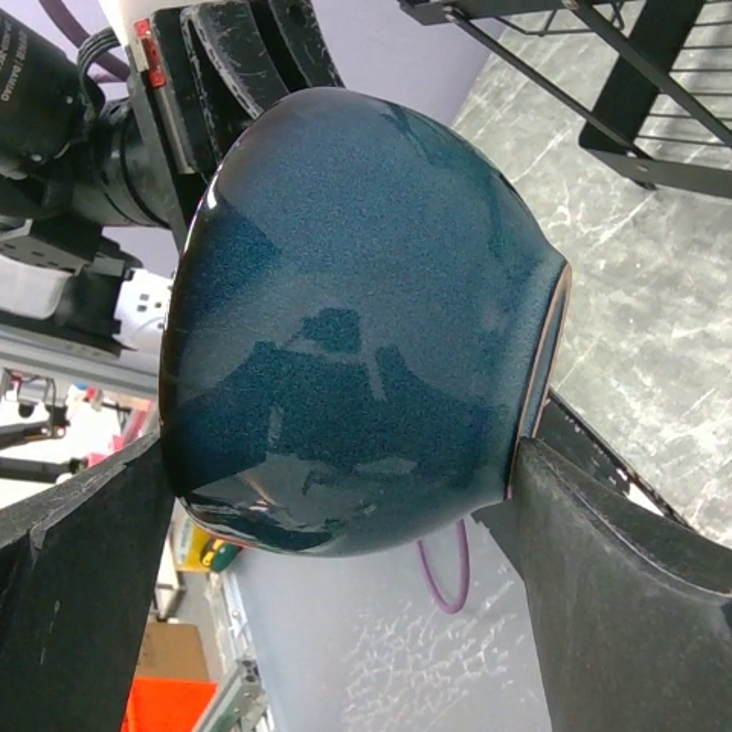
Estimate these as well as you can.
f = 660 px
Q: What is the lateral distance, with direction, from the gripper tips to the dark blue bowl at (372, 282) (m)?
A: right: 0.006
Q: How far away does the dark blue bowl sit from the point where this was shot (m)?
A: 0.127
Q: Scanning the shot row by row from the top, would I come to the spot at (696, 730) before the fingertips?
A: no
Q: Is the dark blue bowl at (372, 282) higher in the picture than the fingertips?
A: yes
